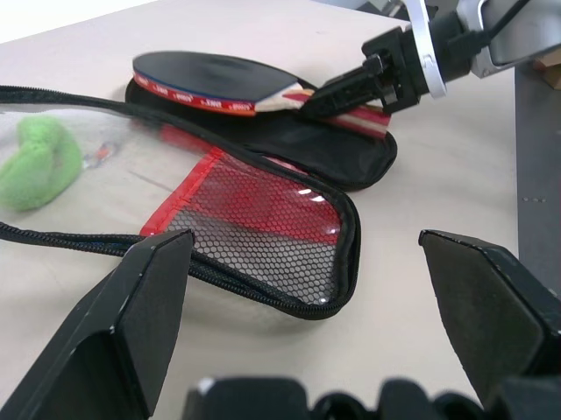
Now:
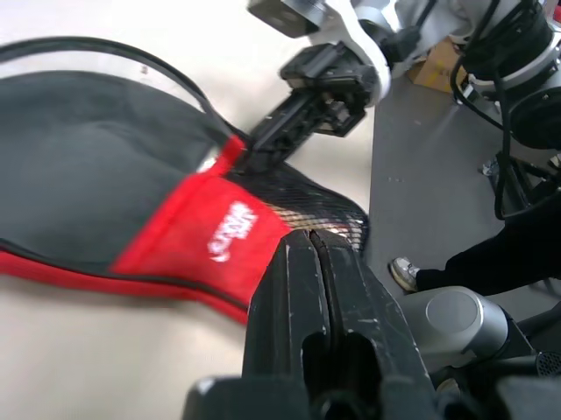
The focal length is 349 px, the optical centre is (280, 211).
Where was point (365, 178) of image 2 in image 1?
[511, 189]
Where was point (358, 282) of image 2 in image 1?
on the gripper
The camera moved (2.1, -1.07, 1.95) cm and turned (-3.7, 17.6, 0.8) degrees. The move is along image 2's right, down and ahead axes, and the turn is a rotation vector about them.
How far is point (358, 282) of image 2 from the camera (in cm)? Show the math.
Same point in image 1: it moves with the camera, so can't triangulate
Depth ≈ 6.9 cm
